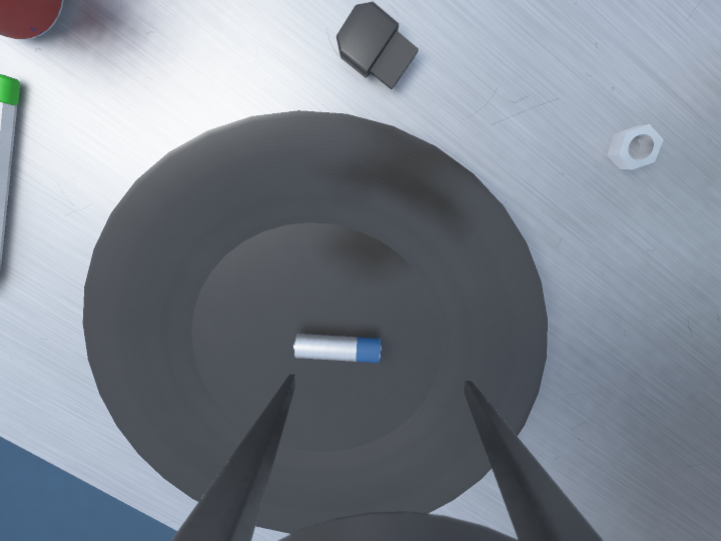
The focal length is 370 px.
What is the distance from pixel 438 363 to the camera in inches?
9.08

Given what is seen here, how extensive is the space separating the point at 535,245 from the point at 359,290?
104 millimetres

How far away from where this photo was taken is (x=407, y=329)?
22.5 cm

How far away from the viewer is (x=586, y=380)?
0.774 ft

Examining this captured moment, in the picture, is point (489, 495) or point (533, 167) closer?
point (533, 167)

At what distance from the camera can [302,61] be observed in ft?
0.62

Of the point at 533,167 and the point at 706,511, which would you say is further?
the point at 706,511

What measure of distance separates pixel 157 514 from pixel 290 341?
0.18 metres

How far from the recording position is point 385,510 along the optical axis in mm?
248

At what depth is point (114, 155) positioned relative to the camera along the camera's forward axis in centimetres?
20.5

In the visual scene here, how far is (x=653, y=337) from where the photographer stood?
0.23 m

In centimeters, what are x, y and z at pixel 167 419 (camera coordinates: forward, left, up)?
(23.7, 12.3, -9.5)

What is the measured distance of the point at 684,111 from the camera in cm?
19.3

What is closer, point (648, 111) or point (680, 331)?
point (648, 111)

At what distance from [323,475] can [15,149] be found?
0.878ft

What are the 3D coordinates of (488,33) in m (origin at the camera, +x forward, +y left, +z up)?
(0.185, -0.064, 0.118)

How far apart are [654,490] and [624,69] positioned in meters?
0.27
